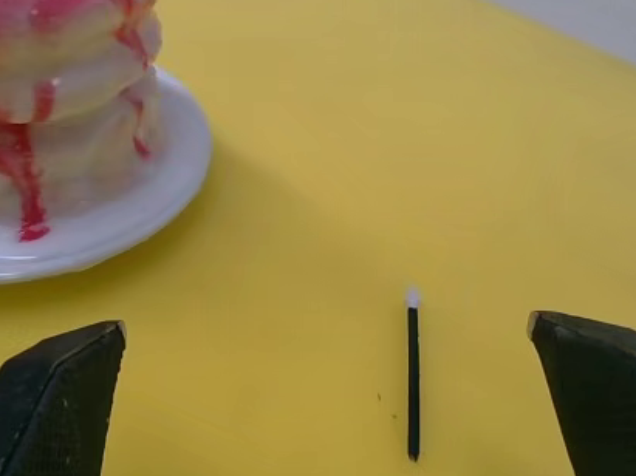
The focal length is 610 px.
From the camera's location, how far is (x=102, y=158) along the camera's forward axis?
6.00 inches

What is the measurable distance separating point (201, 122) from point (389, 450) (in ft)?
0.385

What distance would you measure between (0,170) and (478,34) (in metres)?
0.272

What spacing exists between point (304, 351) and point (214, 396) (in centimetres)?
2.8

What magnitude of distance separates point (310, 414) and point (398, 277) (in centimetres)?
5.8

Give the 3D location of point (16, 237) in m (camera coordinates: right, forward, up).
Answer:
(-0.077, 0.149, 0.000)

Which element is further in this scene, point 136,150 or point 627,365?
point 136,150

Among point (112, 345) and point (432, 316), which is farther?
point (432, 316)

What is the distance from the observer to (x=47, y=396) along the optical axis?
0.223 feet

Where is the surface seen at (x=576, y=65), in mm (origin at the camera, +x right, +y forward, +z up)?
(139, 338, 93)

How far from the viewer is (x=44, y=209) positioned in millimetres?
150

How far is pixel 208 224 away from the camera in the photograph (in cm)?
18.9

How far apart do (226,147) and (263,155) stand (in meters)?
0.014

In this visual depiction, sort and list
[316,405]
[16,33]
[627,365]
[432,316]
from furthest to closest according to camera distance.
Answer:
1. [432,316]
2. [316,405]
3. [16,33]
4. [627,365]

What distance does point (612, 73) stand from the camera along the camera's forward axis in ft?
1.118

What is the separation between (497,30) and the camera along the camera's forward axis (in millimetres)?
349

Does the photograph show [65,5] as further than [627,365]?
Yes

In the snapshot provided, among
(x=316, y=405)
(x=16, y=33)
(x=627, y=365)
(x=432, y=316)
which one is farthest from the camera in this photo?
(x=432, y=316)

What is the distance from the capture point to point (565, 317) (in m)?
0.101

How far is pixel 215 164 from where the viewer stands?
21.0cm

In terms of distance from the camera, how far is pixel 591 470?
0.085 metres

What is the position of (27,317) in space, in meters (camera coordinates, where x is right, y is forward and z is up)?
(-0.076, 0.151, -0.021)
